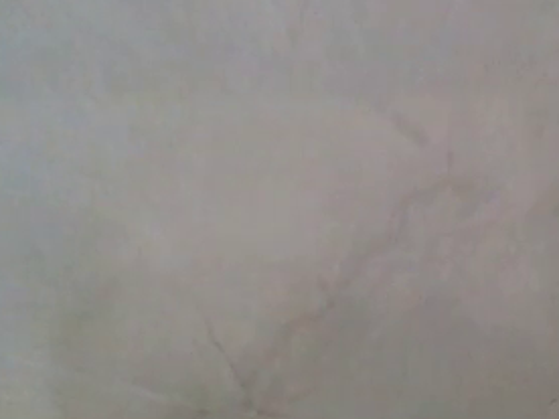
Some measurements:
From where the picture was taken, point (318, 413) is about seventeen centimetres away.
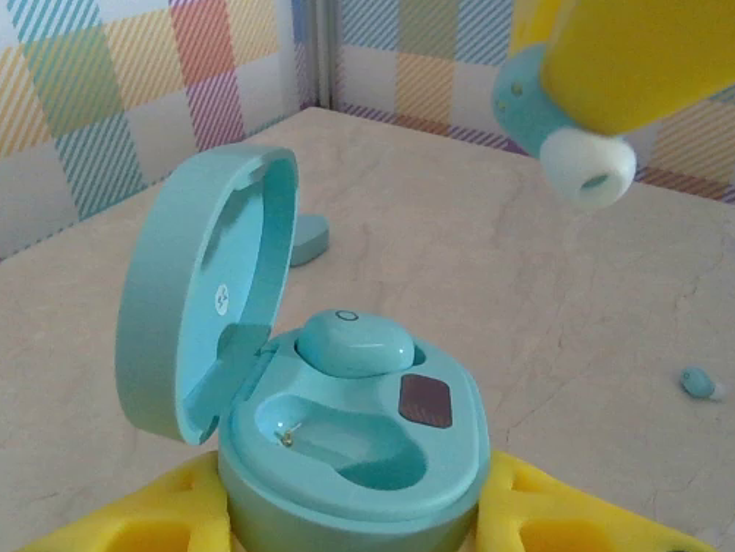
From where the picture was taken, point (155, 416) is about seven centimetres away.
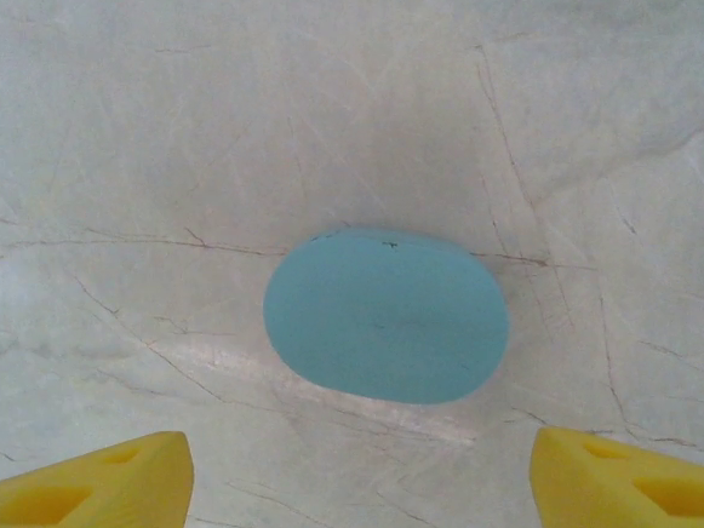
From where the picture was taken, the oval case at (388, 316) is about eleven centimetres away.
